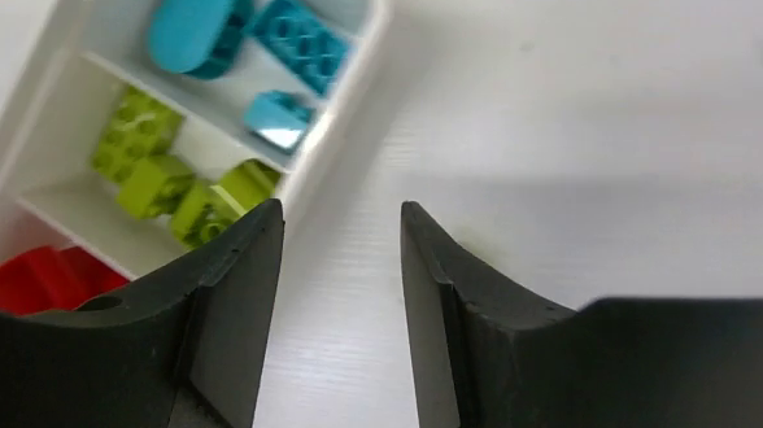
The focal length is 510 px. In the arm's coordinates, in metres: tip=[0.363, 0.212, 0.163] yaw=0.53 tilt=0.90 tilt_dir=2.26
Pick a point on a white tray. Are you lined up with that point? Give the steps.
White tray: pixel (34, 193)
Spot straight below the gripper: (401, 184)
Gap right in the picture ≈ -0.188 m
Gap up in the picture ≈ -0.004 m
Picture right, in the arm's axes = (cos(yaw), sin(yaw)) = (cos(0.53), sin(0.53)) = (0.863, 0.506)
Picture up, in the arm's axes = (-sin(yaw), cos(yaw)) = (-0.506, 0.863)
Move = gap right · picture right + gap up · picture up = -0.188 · (0.863, 0.506) + (-0.004) · (-0.506, 0.863) = (-0.160, -0.099) m
Goal = tip + move = (0.363, 0.212) + (-0.160, -0.099) = (0.203, 0.113) m
Length of the move = √((-0.160)² + (-0.099)²) = 0.188 m
Lined up (within 0.02 m)? 0.188 ≥ 0.02, so no
